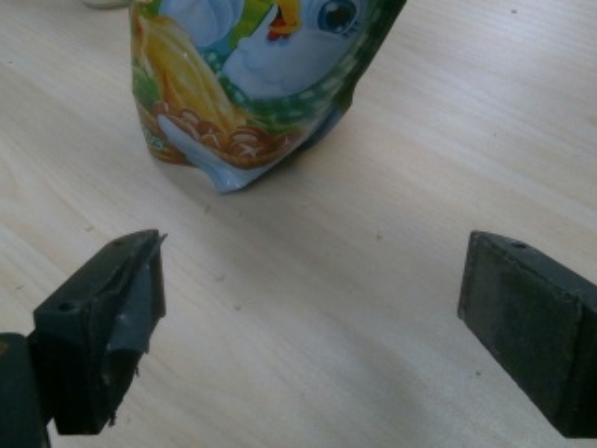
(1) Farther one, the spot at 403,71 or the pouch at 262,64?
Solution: the spot at 403,71
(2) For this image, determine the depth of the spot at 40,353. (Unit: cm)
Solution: The camera is 6.1 centimetres from the spot at 40,353.
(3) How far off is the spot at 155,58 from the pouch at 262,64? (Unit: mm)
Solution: I'd say 43 millimetres.
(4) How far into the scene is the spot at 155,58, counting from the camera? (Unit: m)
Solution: Maybe 0.136 metres.
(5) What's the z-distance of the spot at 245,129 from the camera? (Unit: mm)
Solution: I'd estimate 137 millimetres.
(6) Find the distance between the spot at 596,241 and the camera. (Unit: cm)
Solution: Approximately 16.1 centimetres.
